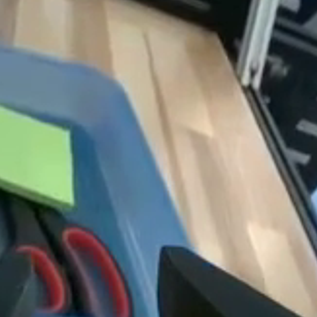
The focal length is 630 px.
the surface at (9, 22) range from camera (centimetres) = 51.7
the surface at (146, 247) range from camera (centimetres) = 35.8
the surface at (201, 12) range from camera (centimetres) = 72.3
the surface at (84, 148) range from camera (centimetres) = 41.7
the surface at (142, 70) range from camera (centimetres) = 56.7
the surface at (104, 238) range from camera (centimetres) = 35.5
